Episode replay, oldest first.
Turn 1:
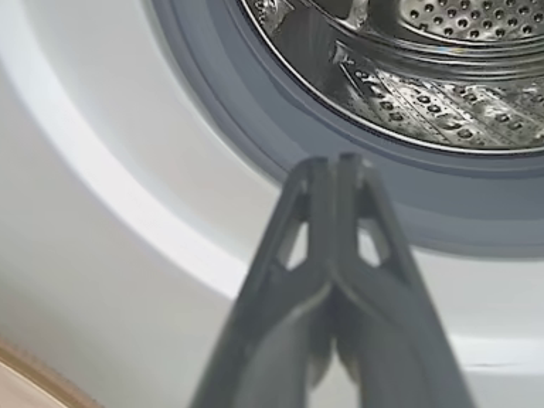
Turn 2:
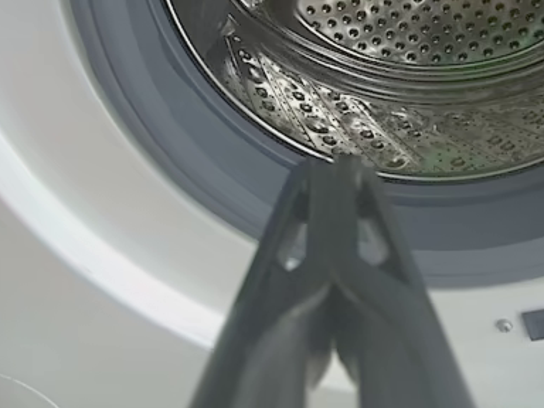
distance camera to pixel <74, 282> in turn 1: 47 centimeters
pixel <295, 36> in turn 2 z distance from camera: 75 centimeters
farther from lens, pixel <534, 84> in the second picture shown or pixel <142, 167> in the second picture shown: pixel <534, 84> in the second picture shown
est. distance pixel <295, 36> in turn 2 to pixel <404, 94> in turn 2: 13 centimeters
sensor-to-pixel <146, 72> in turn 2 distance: 36 centimeters
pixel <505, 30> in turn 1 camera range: 71 centimeters
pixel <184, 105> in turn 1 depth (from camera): 39 centimeters
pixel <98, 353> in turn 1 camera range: 52 centimeters
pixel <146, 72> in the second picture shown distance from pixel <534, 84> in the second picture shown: 51 centimeters
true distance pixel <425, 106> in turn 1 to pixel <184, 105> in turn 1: 38 centimeters
